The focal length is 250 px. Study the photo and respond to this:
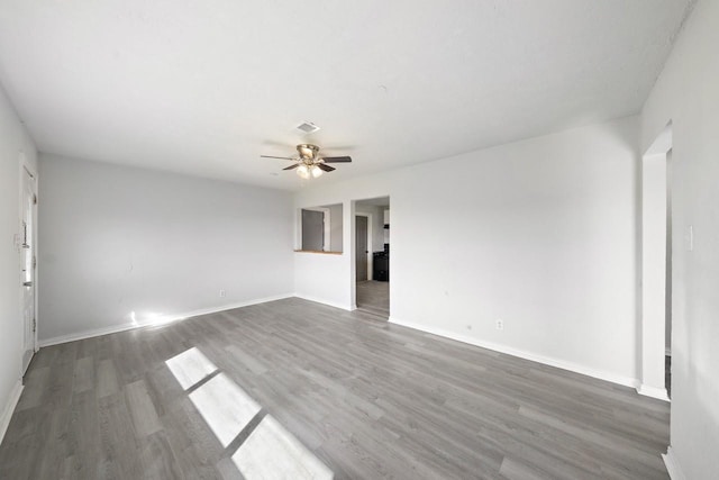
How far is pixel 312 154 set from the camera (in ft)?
9.25

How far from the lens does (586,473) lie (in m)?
1.42

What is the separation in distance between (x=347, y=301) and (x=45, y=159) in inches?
181

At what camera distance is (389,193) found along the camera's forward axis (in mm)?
4043

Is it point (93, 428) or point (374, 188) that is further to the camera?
point (374, 188)

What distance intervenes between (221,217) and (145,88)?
3145 mm

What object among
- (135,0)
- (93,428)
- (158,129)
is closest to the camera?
(135,0)

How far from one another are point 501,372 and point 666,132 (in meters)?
2.28

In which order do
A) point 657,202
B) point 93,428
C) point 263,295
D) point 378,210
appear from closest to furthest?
point 93,428 → point 657,202 → point 263,295 → point 378,210

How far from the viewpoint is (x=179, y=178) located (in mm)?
4223

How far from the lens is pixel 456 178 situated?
3311 millimetres

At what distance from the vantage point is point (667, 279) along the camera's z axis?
8.95 ft

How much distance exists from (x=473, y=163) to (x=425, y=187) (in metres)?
0.69

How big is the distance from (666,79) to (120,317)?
243 inches

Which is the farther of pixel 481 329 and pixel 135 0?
pixel 481 329

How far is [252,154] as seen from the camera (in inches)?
128

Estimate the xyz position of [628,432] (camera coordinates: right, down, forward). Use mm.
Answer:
(1838, 1312, 1726)

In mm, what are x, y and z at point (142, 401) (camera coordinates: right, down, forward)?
(-1775, 1321, 2062)

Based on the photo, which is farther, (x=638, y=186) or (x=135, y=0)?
(x=638, y=186)

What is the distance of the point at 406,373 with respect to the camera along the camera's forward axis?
97.7 inches

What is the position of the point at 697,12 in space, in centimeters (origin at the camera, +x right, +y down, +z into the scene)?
(155, -104, 116)

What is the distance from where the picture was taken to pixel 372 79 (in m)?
1.71

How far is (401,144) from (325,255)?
2911 millimetres
